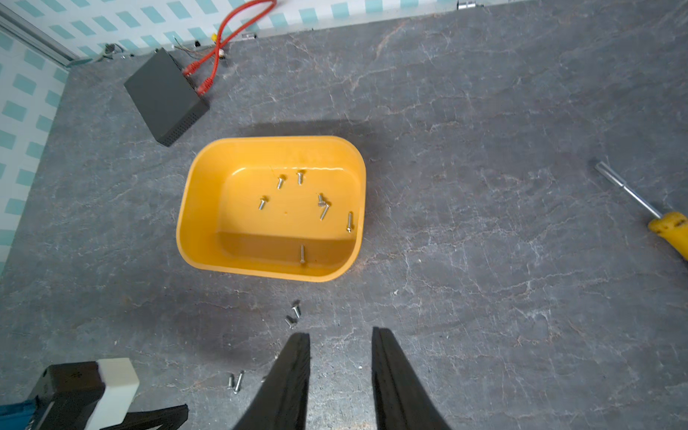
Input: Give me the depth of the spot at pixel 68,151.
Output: Approx. 0.493 m.
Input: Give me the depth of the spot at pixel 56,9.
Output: Approx. 0.466 m.
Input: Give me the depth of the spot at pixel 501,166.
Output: Approx. 0.327 m.
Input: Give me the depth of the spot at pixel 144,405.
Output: Approx. 0.354 m.
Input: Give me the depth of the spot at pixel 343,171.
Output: Approx. 0.362 m.
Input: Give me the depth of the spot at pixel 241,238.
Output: Approx. 0.374 m.
